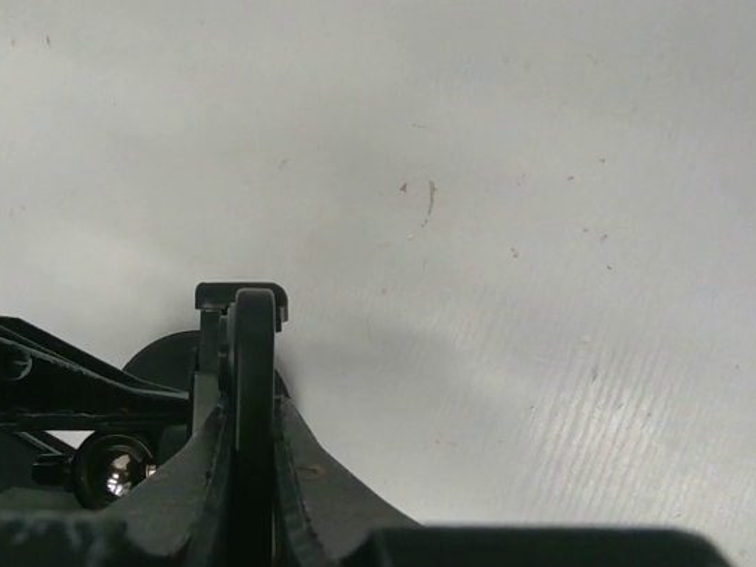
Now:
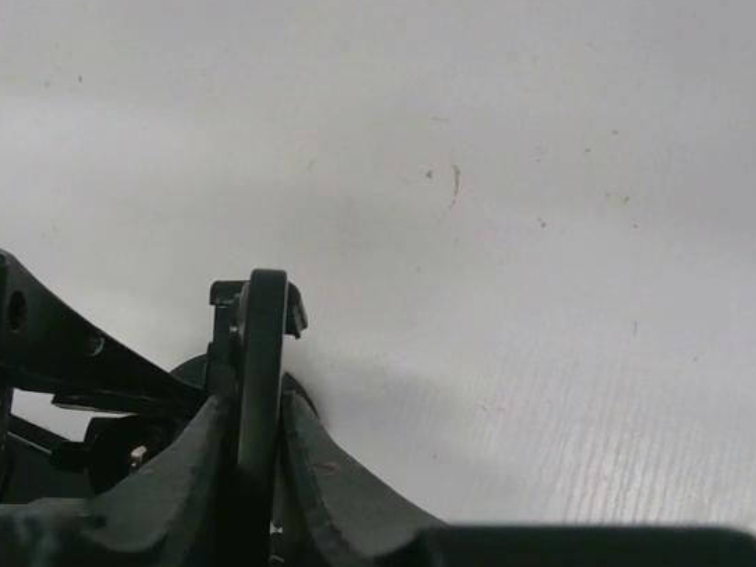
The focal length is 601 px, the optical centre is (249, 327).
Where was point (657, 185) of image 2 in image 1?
[638, 225]
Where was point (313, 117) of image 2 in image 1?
[289, 110]
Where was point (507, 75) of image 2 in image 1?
[496, 82]
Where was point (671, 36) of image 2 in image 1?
[678, 53]
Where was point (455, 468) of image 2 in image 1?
[404, 495]
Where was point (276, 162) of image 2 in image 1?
[248, 157]
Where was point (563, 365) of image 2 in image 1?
[518, 406]
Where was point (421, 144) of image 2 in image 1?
[398, 152]
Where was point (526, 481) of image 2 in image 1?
[470, 515]
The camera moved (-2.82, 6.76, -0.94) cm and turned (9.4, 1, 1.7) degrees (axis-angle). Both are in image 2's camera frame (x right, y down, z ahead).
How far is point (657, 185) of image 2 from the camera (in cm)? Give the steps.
In image 1: (638, 225)
Lens distortion: too large to triangulate
Estimated depth ~ 31.4 cm
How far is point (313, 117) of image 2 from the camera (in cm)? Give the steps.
In image 1: (289, 110)
Lens distortion: small
Corrected for the turn = (289, 110) rotated by (-9.4, -1, -1.7) degrees = (272, 215)
Parallax in y = 215 - 117 = 98 px
Pixels from centre = 215 - 327 = -112 px
Depth = (focal length * move down - pixels from centre * move ahead) / parallax = (601 * 6.76 - (-112) * (-0.94)) / 98 = (4062.76 - 105.28) / 98 = 3957.48 / 98 = 40.4 cm
